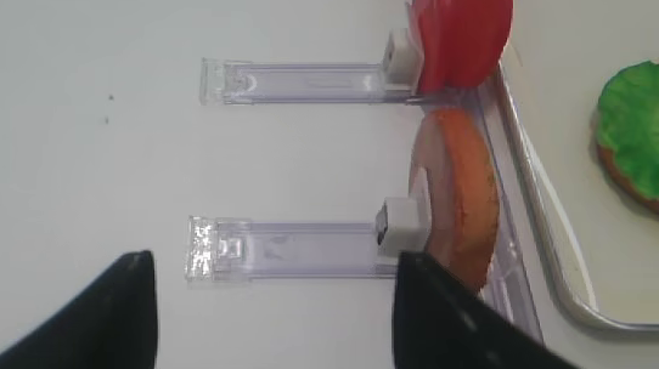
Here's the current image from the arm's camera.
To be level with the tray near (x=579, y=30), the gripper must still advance 33.4 centimeters.
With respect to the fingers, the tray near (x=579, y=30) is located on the right.
